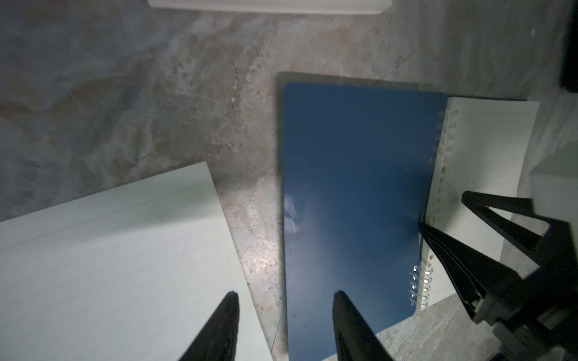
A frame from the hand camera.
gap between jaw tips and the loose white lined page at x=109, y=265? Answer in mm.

108mm

